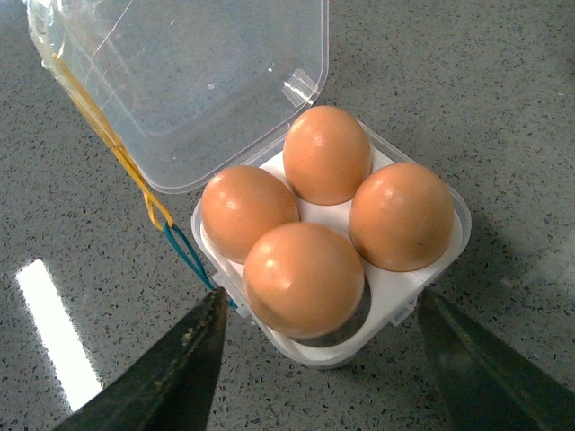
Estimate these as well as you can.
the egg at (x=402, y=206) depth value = 13.3 cm.
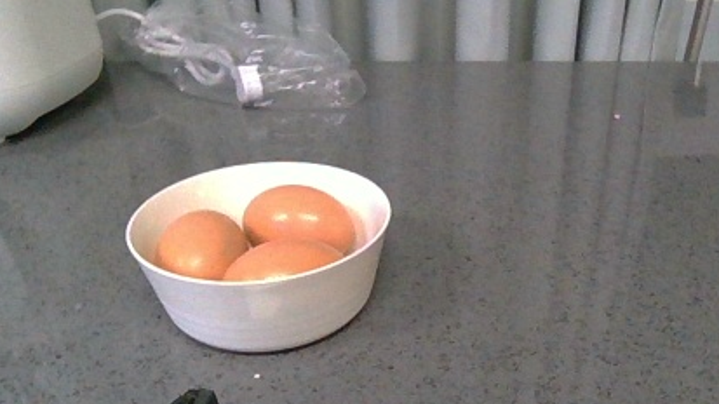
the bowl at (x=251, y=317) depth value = 28.8 cm.
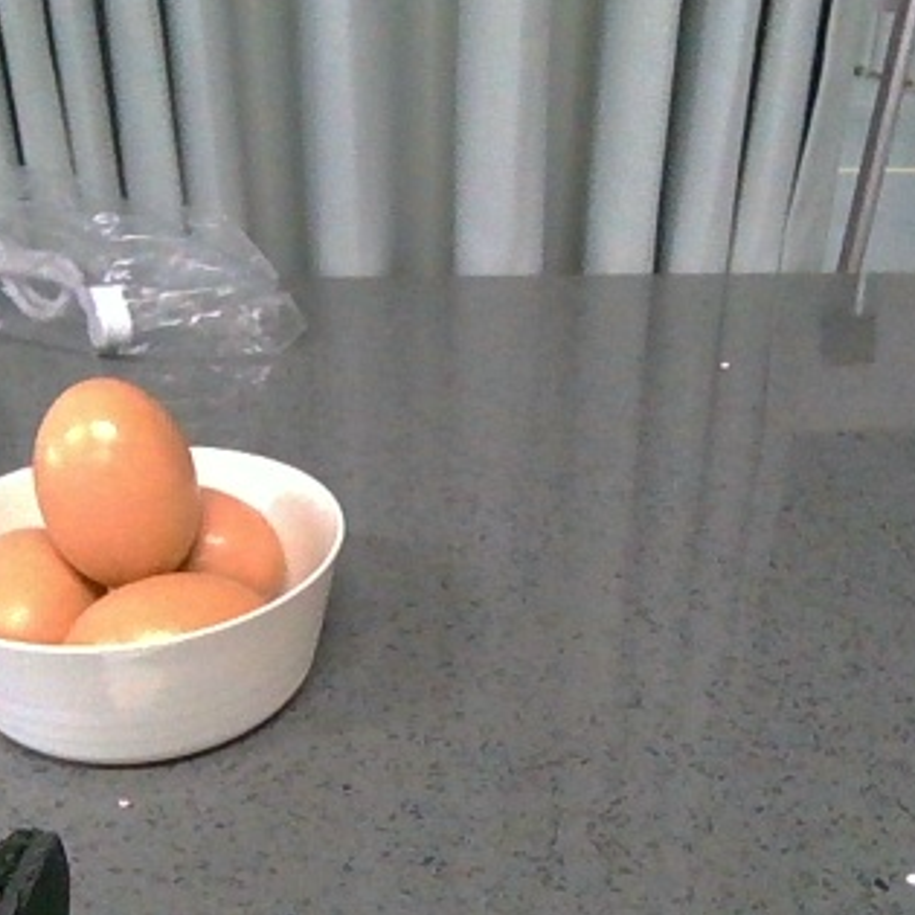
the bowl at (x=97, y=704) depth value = 28.8 cm.
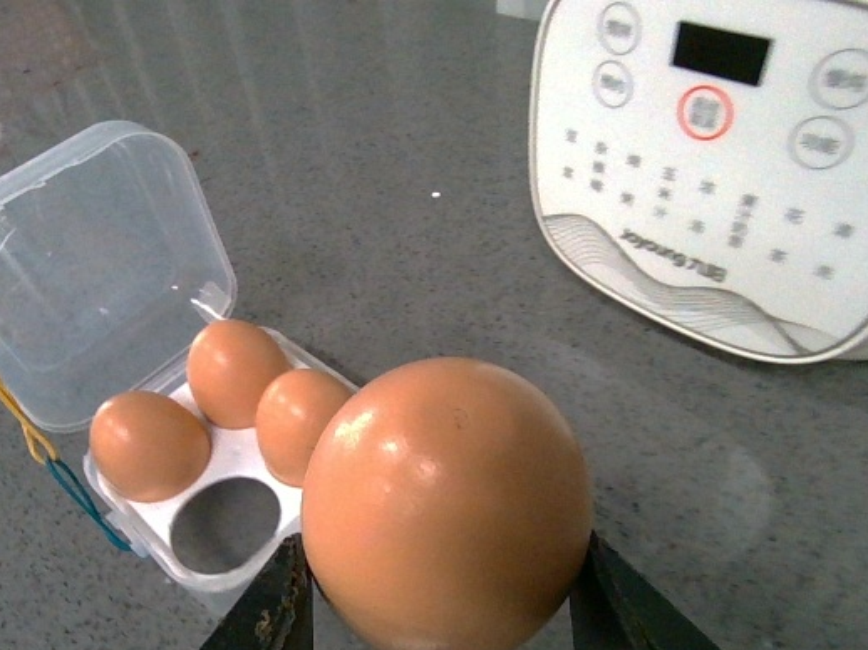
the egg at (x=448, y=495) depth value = 8.1 cm.
